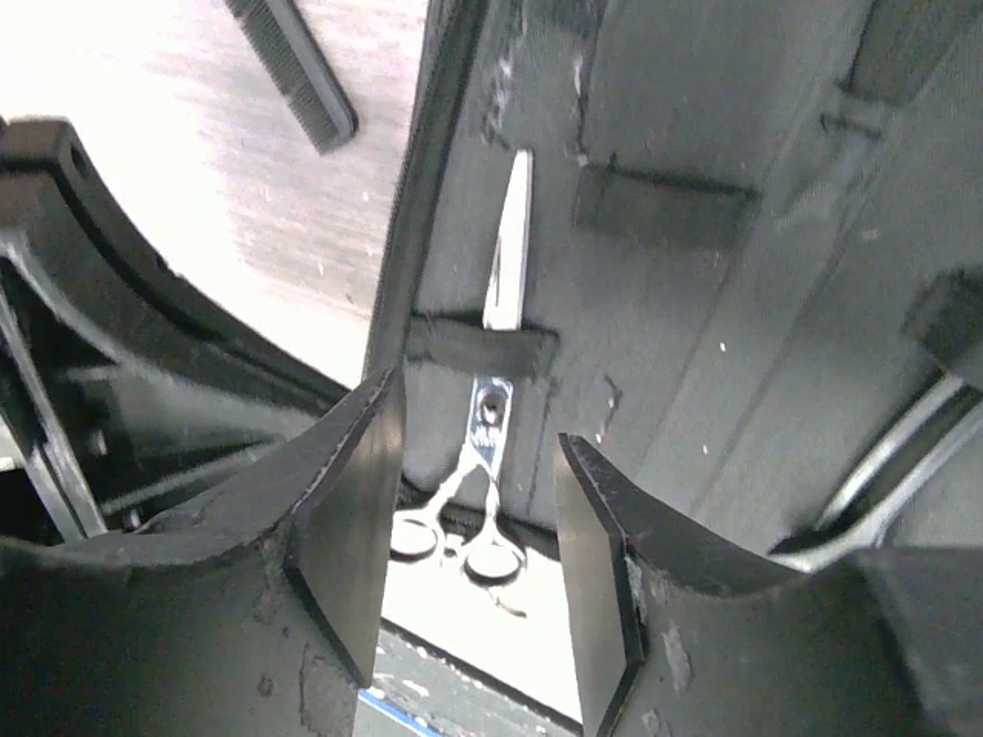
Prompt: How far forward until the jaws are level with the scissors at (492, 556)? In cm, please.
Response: 2.7 cm

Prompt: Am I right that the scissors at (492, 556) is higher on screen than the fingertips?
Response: no

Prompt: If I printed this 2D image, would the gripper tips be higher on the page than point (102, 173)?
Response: no

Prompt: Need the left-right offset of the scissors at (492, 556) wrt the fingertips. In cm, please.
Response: right 0.6 cm

